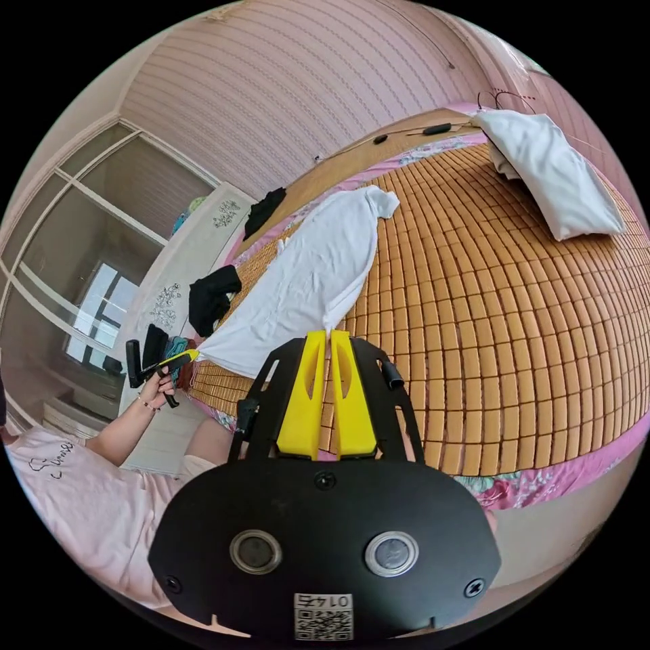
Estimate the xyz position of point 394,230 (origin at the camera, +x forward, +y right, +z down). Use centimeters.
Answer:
(38.4, 15.8, -23.0)

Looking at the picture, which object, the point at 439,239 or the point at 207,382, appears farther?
the point at 207,382

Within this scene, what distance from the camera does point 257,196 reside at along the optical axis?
5.525ft

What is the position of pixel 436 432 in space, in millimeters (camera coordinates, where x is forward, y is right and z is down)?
(193, 139, 127)

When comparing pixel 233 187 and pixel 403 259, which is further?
pixel 233 187

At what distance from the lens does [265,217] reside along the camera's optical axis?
1.312 m

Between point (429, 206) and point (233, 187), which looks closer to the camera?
point (429, 206)

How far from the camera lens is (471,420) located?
172 mm

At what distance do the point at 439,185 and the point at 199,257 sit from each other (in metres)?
1.633

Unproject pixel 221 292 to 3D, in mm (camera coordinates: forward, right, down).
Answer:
(839, -510, -185)

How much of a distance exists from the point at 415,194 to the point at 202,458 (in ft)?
3.192

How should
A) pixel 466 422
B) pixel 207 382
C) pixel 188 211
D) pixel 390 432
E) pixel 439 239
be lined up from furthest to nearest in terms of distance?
pixel 188 211, pixel 207 382, pixel 439 239, pixel 466 422, pixel 390 432

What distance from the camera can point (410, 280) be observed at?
0.307 meters

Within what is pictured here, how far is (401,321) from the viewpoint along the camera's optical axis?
0.947 feet

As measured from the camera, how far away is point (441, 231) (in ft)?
0.991

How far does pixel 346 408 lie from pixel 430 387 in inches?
8.12

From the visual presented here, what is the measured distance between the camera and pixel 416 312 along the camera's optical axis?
27.8 cm

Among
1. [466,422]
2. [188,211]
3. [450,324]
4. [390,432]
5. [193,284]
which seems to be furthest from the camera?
[188,211]

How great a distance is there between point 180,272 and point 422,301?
1596mm

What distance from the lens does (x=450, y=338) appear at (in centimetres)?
22.9

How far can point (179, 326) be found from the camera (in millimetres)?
1129

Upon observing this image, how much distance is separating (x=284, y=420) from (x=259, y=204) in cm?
190.9

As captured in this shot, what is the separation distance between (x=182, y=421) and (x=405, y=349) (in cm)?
165.4
